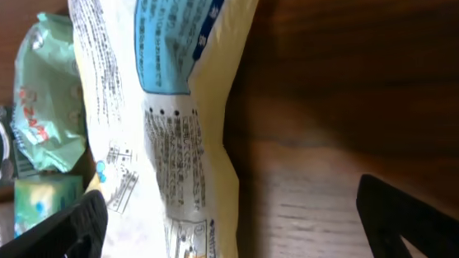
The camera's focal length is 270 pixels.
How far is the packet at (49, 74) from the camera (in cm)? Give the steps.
Real size ≈ 10.3 cm
Edge pixels: (49, 14), (49, 169)
Size in the image = 169 − 14 = 155 px
Distance = focal length × real size ÷ size in the image = 270 × 10.3 ÷ 155 = 17.9 cm
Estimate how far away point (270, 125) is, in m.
0.139
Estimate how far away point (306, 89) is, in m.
0.131
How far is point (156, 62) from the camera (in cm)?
9.2
